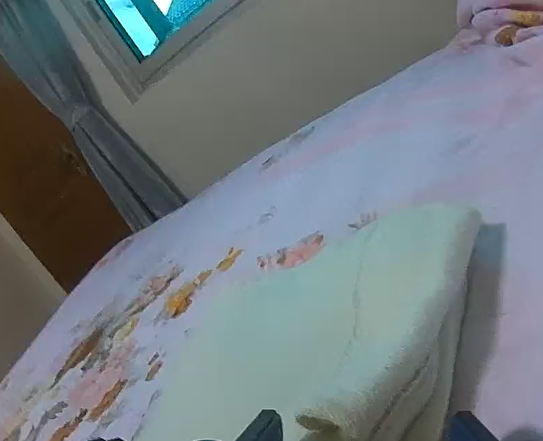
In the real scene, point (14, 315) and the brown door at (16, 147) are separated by 0.9 metres, point to point.
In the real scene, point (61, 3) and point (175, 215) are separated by 1.4 metres, point to point.
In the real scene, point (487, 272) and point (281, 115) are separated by 1.6 metres, point to point.
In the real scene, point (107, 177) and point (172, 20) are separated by 0.7 metres, point to point.
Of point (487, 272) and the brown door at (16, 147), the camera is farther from the brown door at (16, 147).
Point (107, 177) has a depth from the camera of 2.0 metres.
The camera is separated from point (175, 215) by 1.2 metres.
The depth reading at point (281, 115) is 1.8 metres.
